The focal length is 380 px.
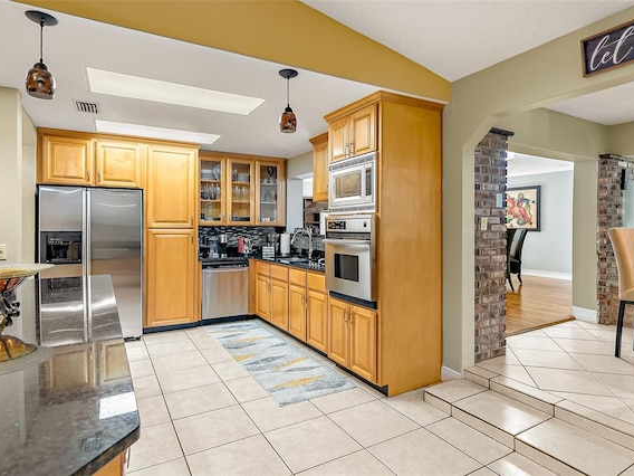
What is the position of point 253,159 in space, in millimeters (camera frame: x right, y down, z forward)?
(-899, -1128, 5487)

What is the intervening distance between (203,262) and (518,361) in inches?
144

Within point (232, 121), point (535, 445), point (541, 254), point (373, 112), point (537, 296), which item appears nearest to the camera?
point (535, 445)

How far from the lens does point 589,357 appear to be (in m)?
3.30

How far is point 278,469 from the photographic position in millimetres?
2087

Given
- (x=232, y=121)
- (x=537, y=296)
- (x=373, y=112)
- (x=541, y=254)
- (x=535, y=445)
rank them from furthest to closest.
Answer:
(x=541, y=254), (x=537, y=296), (x=232, y=121), (x=373, y=112), (x=535, y=445)

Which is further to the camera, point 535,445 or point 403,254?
point 403,254

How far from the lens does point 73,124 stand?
12.8 feet

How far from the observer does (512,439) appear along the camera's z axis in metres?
2.26

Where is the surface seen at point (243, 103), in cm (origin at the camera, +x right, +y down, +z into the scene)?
(-68, -125, 357)

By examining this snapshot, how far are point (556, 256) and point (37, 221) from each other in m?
9.15

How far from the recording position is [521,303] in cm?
563

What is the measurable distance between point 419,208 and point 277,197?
305 cm

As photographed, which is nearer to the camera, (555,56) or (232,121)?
(555,56)

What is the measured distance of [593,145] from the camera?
439 cm

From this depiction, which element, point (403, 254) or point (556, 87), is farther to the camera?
point (403, 254)

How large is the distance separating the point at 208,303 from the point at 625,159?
5487 mm

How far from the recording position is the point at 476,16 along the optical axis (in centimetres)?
227

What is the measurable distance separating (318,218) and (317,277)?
189cm

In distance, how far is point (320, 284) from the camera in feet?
12.1

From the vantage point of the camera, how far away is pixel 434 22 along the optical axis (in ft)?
7.81

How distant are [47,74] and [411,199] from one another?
2.43 metres

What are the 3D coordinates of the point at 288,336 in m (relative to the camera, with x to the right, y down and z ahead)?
(-0.33, 1.16, 4.49)
